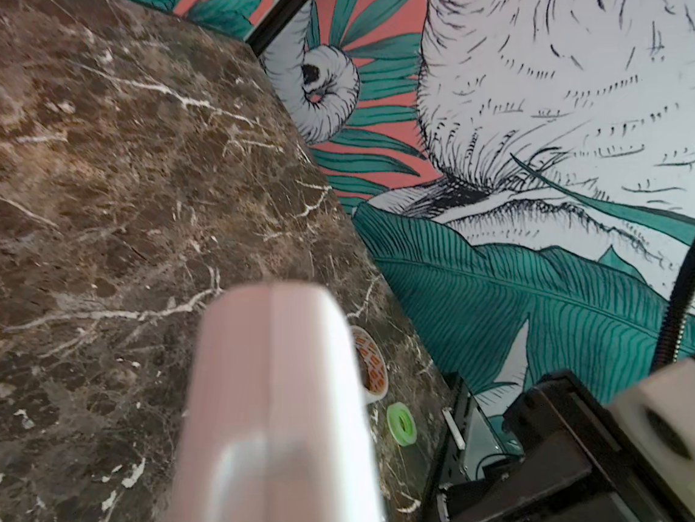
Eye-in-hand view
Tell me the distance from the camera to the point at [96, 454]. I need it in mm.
243
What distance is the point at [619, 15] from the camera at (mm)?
632
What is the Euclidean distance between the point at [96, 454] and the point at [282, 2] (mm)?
777
